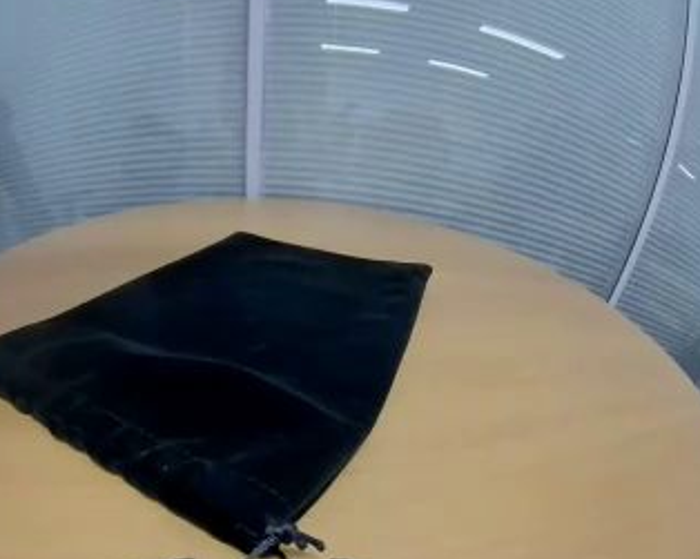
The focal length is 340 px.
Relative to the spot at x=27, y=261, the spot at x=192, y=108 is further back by 45.3 centimeters.
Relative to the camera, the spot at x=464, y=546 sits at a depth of 10.3 centimeters.
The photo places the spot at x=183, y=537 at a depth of 8.2 centimeters.
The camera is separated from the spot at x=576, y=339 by 33.7 centimeters.
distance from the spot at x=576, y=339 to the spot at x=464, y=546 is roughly 30.4 centimeters
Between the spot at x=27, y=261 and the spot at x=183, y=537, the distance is 45.6 centimeters.
